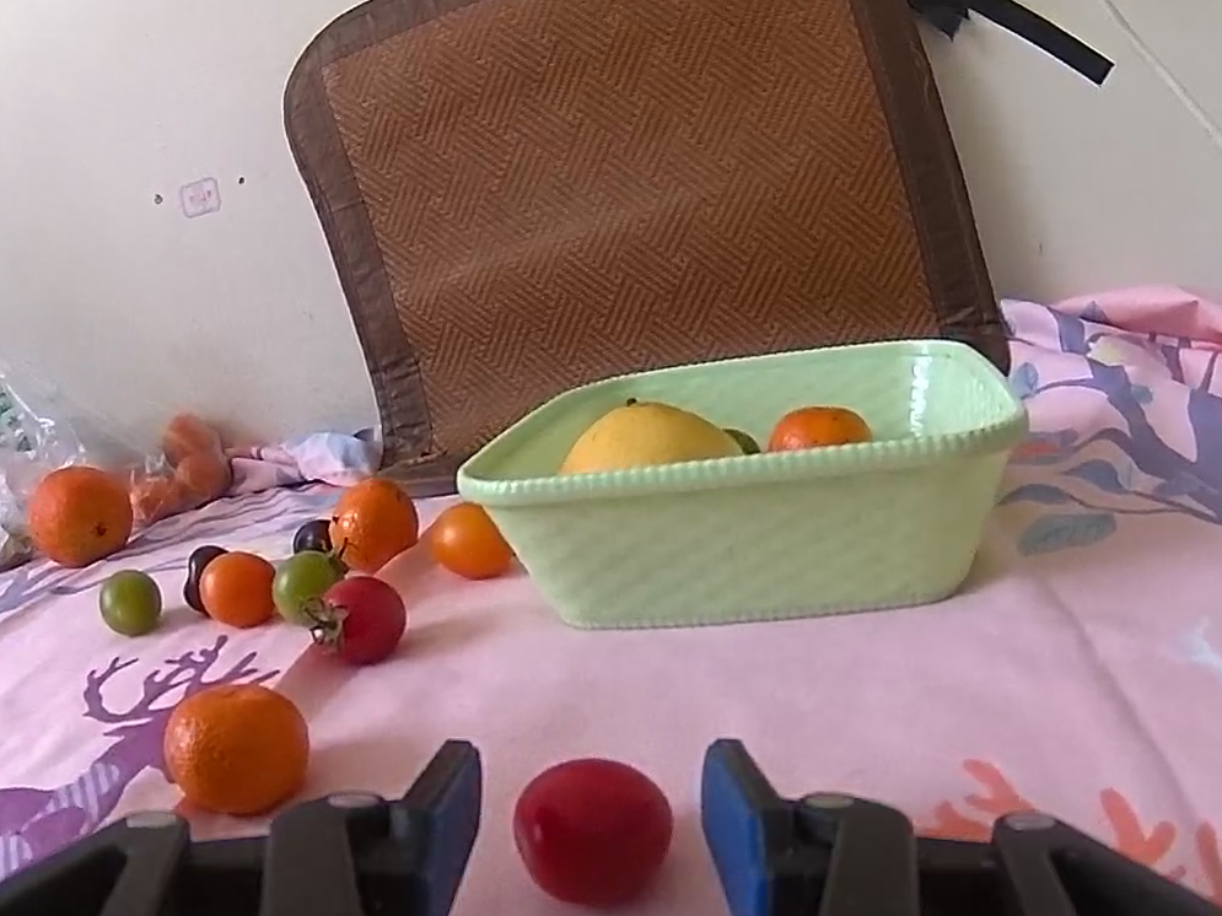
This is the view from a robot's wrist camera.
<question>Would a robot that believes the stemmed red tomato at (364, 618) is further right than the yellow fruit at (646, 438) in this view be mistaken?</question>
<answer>Yes</answer>
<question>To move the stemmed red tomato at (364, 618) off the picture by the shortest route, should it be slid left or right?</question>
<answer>Left</answer>
